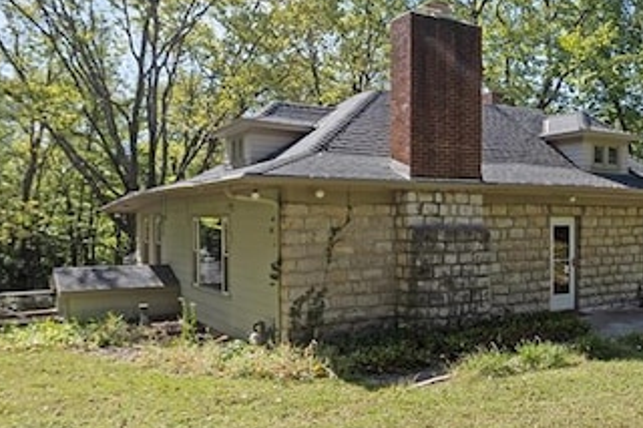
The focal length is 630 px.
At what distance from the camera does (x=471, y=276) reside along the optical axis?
10.7m

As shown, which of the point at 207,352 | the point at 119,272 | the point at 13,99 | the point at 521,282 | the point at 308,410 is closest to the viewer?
the point at 308,410

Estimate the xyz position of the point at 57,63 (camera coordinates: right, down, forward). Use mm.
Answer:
(-9066, -5417, 24398)

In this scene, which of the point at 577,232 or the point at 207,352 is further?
the point at 577,232

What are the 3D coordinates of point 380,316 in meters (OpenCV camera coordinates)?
(1.04, 1.70, 10.69)

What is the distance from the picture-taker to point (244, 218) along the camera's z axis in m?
11.6

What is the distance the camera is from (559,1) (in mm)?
22178

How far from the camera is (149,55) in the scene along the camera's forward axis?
22.4 m

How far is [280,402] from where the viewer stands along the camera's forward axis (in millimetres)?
7513

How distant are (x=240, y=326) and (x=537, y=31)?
16055 millimetres

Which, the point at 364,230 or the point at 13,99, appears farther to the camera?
the point at 13,99

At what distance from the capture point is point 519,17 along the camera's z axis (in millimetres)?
22955

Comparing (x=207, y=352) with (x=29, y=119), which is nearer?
(x=207, y=352)

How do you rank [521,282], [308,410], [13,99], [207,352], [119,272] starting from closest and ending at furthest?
[308,410], [207,352], [521,282], [119,272], [13,99]

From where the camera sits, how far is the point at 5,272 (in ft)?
79.7

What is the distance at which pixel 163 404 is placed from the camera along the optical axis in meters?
7.72

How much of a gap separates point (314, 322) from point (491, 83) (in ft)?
50.8

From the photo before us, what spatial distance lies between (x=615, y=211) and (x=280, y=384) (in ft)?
28.9

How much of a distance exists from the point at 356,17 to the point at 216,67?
5.42 m

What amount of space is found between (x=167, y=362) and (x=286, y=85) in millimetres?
15037

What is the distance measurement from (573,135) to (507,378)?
324 inches

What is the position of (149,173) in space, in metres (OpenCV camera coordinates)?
(-5.61, -1.43, 23.01)

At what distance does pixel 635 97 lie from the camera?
21441mm
